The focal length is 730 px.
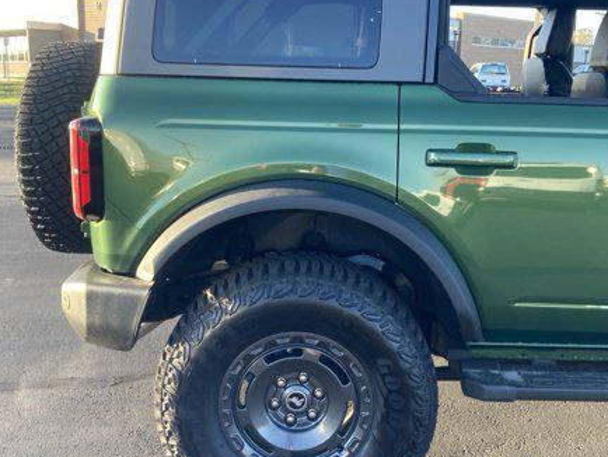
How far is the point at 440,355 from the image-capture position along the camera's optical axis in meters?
3.26

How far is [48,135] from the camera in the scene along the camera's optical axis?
10.5 feet

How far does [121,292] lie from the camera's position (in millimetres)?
2922

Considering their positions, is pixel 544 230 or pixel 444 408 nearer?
pixel 544 230

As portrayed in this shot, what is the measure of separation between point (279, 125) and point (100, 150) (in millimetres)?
706

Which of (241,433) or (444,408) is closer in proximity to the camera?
(241,433)

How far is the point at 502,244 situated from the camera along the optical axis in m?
2.80

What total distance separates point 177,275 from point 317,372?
75cm

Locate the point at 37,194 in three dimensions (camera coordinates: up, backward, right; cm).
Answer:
(15, -321, -116)

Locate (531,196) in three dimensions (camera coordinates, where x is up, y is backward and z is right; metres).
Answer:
(0.12, -2.74, 0.87)

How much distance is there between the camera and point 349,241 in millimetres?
3091

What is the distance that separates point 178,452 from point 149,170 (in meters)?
1.11

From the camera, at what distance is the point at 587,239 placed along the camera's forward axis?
109 inches

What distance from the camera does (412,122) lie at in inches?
109

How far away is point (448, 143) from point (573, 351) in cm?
103

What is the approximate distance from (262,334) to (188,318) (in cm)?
32

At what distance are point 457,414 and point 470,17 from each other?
267 cm

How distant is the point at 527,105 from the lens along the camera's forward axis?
9.13 ft

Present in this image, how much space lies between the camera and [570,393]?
272 centimetres

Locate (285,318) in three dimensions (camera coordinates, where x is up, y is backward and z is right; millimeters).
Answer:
(-348, -2807, -72)
